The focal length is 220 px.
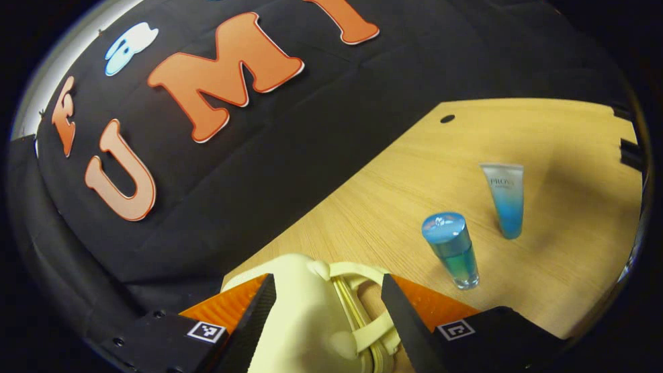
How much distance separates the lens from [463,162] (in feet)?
1.361

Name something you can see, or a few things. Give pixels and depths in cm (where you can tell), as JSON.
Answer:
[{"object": "blue tube", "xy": [505, 198], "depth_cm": 19.2}, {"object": "wooden table", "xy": [543, 141]}, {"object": "blue bottle", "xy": [453, 249], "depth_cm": 16.0}, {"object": "cream suitcase", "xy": [301, 343]}]

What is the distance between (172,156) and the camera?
1.624 ft

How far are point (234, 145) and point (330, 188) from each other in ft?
1.138

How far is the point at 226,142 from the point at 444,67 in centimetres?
85.9

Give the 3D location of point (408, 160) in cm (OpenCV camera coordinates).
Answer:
(21.9, -8.4, 57.6)

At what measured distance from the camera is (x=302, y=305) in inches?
8.22

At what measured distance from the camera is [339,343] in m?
0.161

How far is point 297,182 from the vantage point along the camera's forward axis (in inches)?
26.55

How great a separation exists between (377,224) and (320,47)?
0.588m

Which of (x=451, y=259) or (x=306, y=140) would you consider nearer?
(x=451, y=259)

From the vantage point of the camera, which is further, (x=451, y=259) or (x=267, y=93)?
(x=267, y=93)

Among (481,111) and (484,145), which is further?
(481,111)

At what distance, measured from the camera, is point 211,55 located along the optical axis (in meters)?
0.425

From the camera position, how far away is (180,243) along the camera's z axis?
23.18 inches

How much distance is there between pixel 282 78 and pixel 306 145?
243mm

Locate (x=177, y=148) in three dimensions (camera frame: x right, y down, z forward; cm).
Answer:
(-44.0, -12.5, 49.3)

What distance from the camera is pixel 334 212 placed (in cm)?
62.5
